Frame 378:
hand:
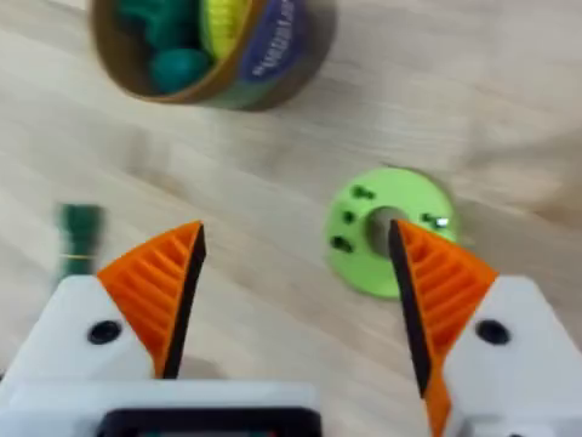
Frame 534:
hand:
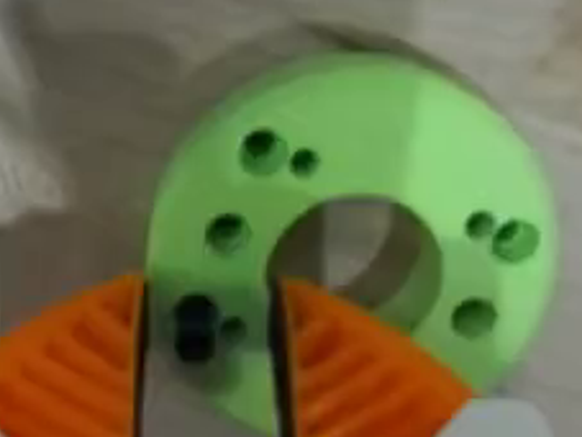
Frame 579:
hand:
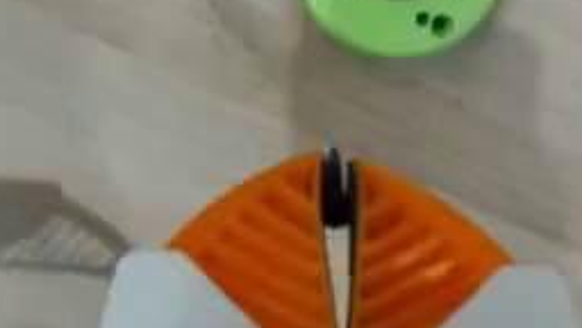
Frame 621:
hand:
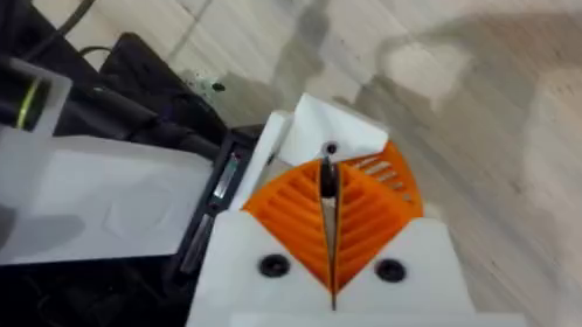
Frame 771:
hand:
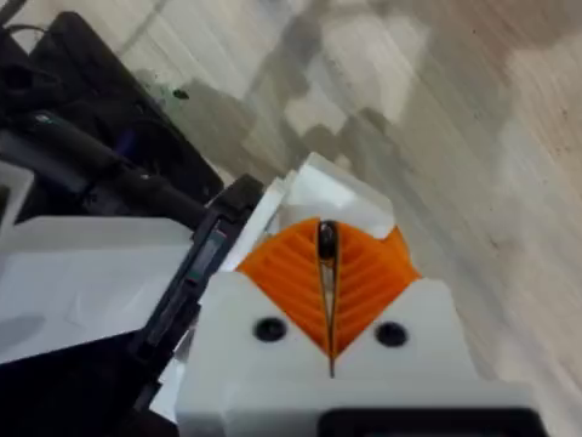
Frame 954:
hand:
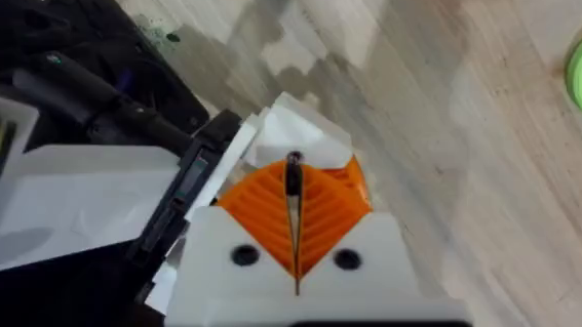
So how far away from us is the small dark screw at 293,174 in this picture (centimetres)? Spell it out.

Seventeen centimetres

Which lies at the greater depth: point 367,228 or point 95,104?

Point 95,104

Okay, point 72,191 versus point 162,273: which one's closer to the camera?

Point 72,191

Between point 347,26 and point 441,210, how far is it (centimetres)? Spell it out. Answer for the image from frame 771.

Seventeen centimetres

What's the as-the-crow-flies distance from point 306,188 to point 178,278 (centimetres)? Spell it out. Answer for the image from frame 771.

Seven centimetres

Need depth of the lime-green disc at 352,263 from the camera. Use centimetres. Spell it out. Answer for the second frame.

Twenty-two centimetres

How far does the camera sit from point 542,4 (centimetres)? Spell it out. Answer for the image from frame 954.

Twenty-nine centimetres

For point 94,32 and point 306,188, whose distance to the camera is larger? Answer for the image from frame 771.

Point 94,32

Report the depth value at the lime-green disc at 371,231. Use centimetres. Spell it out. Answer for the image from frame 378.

Thirty-two centimetres

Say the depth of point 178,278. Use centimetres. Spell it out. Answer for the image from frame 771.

Twenty-two centimetres

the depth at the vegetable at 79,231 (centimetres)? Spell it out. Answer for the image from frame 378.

Forty-four centimetres

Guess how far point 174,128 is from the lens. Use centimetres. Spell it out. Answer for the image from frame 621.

Twenty-seven centimetres

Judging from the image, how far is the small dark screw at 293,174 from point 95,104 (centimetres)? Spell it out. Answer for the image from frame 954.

Thirteen centimetres

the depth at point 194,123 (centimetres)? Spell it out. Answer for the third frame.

Thirty-nine centimetres

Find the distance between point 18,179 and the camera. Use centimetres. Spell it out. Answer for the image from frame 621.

Seventeen centimetres

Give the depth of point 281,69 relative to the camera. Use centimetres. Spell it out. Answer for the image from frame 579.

Thirty-eight centimetres

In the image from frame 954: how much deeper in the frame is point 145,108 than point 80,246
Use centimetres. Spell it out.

Five centimetres

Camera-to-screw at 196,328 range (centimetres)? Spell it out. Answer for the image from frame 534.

Twenty-one centimetres

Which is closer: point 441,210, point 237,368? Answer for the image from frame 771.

Point 237,368

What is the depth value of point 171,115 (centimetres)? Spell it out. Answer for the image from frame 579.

Thirty-nine centimetres

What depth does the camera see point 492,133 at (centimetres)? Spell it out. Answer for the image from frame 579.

Thirty-nine centimetres

